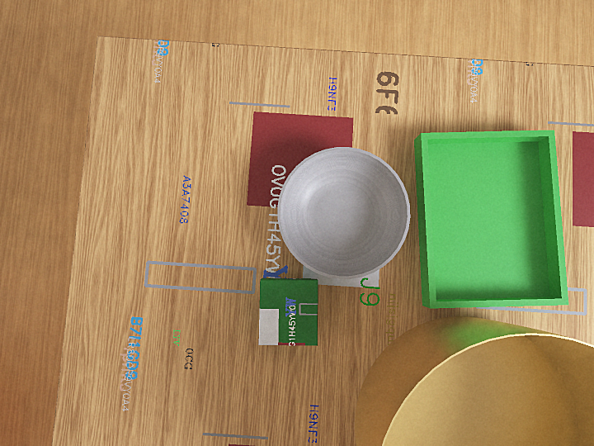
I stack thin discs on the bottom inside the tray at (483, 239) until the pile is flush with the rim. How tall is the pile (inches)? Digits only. 0.8
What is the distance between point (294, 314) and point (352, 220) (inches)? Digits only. 4.7
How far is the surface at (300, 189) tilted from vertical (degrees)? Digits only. 46
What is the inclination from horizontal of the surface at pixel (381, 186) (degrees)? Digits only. 46
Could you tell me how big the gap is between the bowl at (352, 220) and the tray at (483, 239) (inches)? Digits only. 0.8
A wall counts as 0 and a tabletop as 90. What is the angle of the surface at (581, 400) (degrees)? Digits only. 4
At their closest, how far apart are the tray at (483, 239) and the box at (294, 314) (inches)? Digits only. 4.5
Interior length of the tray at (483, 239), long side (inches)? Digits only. 6.7
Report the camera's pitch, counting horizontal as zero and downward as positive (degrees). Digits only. 85
